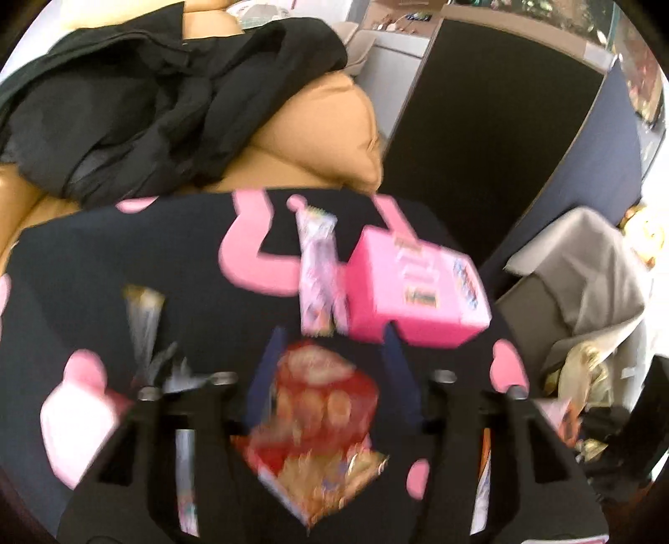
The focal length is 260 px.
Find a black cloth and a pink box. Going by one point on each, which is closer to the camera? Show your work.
Black cloth: pixel (140, 106), depth ≈ 22.2 cm
Pink box: pixel (421, 286), depth ≈ 16.9 cm
Comparison: 16.9 < 22.2
Answer: pink box
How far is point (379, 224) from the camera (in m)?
0.283
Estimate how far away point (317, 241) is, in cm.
21.5
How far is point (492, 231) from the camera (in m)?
0.382
